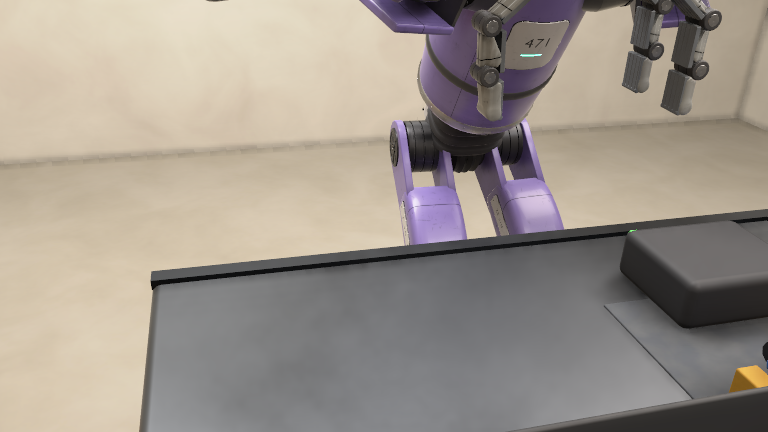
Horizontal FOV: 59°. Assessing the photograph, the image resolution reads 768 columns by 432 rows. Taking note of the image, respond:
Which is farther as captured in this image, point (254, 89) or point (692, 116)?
point (692, 116)

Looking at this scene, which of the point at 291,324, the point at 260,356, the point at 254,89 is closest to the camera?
the point at 260,356

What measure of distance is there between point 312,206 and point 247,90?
0.786m

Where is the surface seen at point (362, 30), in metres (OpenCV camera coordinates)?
(-0.101, -0.875, 3.173)

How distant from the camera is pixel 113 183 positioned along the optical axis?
2882 mm

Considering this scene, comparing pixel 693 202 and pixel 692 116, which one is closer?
pixel 693 202

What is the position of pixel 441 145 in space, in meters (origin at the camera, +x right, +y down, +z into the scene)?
(0.109, -0.134, 1.276)

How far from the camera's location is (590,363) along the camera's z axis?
0.608 m

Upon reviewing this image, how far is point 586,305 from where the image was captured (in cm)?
69.3

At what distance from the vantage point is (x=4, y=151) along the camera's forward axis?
3014mm

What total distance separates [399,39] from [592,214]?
1251 mm

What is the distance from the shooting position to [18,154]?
9.956 ft

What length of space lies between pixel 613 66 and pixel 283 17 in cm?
176.6

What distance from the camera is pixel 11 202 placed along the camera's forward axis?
269.1 cm

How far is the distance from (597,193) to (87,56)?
2.295 metres

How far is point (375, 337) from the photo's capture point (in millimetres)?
635

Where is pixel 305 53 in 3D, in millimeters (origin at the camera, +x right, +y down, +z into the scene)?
(-368, -762, 3154)

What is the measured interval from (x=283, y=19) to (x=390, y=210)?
3.467 ft

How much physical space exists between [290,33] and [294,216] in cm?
96.0

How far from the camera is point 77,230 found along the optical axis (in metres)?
2.494

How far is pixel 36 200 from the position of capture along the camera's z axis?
2.713 metres

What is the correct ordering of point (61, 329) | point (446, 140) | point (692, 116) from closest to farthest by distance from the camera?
1. point (446, 140)
2. point (61, 329)
3. point (692, 116)
